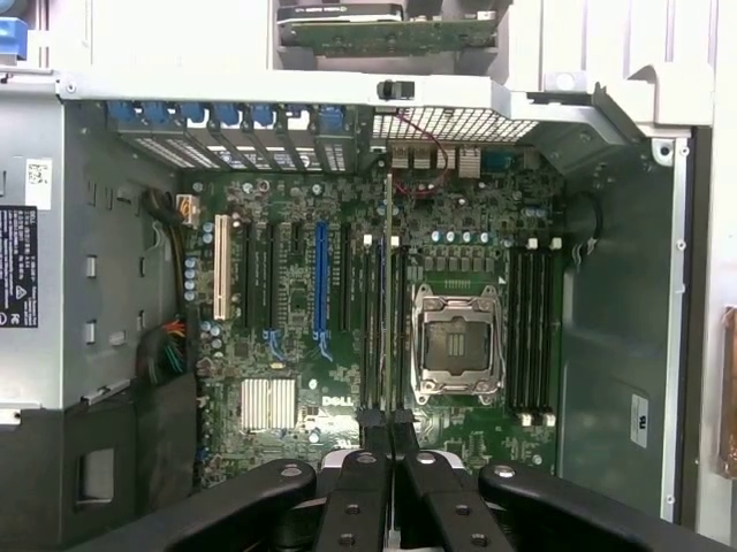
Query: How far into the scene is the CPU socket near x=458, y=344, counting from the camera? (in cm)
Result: 38.8
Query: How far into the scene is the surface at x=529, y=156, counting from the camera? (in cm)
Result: 36.3
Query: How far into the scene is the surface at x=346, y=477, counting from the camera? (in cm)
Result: 9.7
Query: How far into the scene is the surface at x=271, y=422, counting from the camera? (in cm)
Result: 38.2
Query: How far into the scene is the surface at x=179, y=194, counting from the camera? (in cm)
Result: 38.5
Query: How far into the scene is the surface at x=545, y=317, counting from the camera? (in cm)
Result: 39.0
